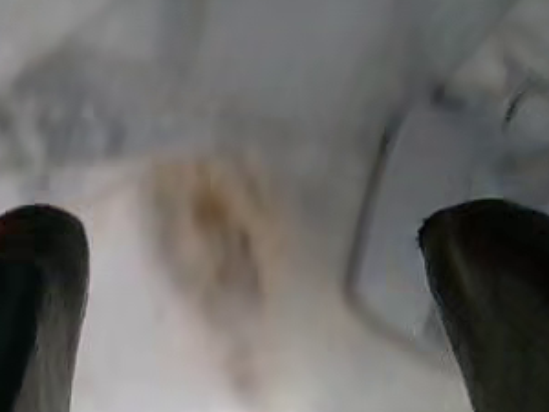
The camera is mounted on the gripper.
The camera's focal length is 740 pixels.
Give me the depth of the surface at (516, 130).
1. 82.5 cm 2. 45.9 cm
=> 1
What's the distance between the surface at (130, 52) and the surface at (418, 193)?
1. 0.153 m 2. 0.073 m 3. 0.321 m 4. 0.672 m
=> 3
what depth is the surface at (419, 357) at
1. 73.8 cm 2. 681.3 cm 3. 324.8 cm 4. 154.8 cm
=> 1
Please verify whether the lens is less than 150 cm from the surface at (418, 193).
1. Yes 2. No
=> 1
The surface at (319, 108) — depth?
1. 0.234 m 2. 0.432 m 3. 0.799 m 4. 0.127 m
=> 3
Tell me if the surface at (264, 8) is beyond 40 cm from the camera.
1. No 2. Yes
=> 2
